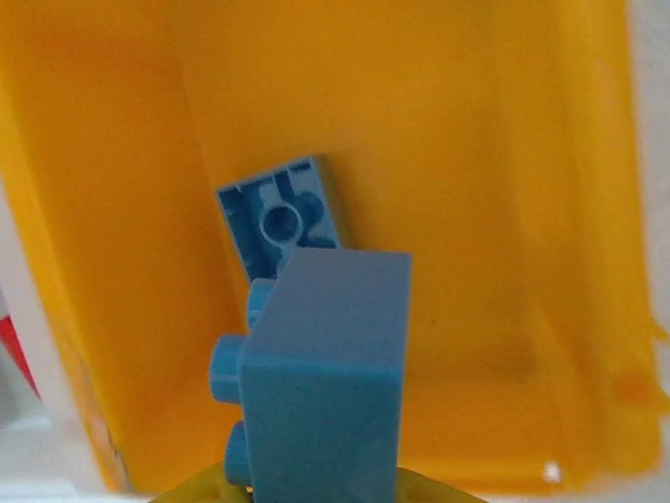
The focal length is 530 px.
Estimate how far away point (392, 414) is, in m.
0.064
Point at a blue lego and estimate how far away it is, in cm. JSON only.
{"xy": [277, 211], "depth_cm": 15.9}
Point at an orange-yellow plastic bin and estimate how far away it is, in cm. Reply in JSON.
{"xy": [466, 102], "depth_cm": 15.3}
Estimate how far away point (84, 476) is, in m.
0.131
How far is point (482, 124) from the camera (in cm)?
15.3
